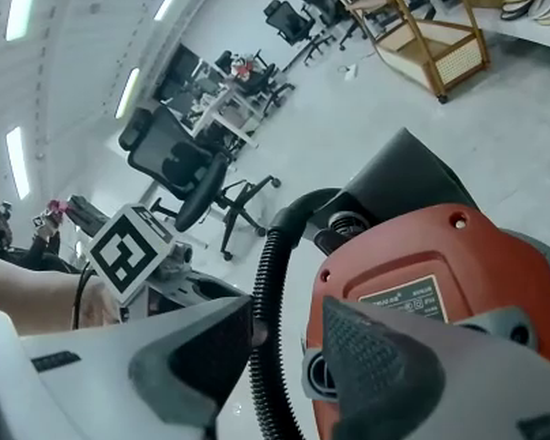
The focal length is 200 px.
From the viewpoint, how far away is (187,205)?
1283mm

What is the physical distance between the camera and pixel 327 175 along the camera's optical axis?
101.5 centimetres

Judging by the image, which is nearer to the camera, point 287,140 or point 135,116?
point 135,116

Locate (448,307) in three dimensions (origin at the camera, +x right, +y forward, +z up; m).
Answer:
(0.106, 0.099, -0.057)

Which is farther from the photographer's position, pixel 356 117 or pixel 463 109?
pixel 356 117

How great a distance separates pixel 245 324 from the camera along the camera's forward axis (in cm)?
10.7

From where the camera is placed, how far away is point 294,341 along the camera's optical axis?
703 mm

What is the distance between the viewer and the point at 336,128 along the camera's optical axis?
3.811 ft

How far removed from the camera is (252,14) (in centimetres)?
328.6

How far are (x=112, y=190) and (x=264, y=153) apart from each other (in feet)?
12.650

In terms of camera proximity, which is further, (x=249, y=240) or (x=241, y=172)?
(x=241, y=172)

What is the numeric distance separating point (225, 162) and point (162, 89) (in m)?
5.103

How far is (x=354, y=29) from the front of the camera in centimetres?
169.6

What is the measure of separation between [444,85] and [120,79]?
5.174 meters

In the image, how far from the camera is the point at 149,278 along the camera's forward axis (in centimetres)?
16.7

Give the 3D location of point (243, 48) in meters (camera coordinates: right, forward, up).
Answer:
(-0.801, 3.789, 3.914)

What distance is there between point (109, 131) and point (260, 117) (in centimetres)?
339.5

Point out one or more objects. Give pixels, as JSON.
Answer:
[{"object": "hose", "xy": [267, 390]}]
